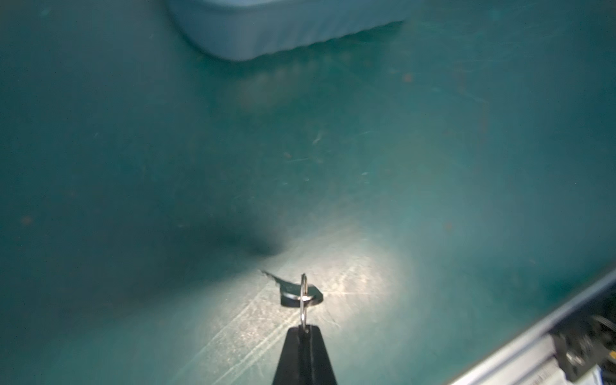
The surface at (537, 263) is 0 cm above the tabletop.
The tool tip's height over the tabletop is 8 cm.
